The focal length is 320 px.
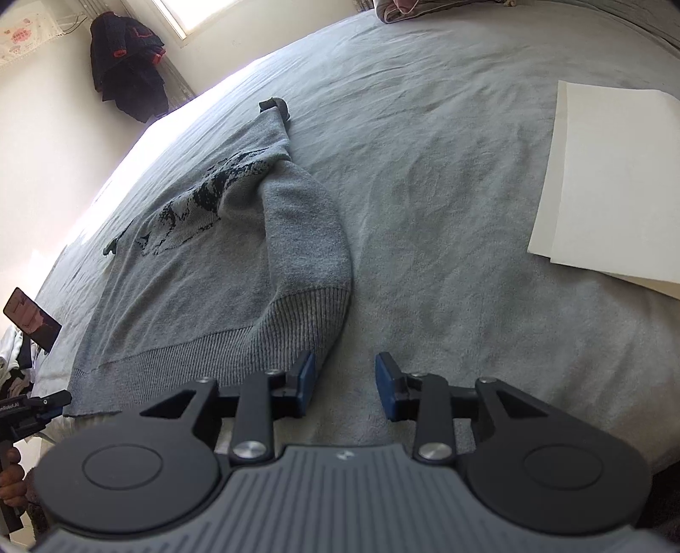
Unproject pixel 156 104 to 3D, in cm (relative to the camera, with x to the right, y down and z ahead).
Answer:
(-148.9, -141.4, 189.2)

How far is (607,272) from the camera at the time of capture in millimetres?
127

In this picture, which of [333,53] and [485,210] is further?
[333,53]

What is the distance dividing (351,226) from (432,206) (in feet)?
0.20

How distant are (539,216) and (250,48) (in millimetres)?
2704

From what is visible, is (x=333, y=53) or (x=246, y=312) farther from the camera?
(x=333, y=53)

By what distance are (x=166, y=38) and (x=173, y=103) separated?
25.35 inches

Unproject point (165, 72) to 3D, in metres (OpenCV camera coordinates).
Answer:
(-1.521, -1.791, 1.927)

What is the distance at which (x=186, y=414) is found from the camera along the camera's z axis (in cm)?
6.7

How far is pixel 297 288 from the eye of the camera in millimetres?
193

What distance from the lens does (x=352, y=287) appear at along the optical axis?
0.20 m

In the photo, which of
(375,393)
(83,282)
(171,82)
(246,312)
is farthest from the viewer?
(171,82)

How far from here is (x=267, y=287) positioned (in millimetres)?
235

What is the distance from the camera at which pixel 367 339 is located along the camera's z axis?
17.7 centimetres

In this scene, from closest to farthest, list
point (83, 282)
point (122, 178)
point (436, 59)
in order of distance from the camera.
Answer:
point (436, 59)
point (83, 282)
point (122, 178)

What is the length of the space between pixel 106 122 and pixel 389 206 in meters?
2.70

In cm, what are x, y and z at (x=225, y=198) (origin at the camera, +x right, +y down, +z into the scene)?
(-11.7, -8.3, 29.0)

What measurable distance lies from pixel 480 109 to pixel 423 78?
0.14 meters

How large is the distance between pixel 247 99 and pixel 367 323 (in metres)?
0.76

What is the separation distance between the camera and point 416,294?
0.591 feet

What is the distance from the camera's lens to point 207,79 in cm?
213.5

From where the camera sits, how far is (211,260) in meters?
0.30

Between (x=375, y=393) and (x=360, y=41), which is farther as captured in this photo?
(x=360, y=41)
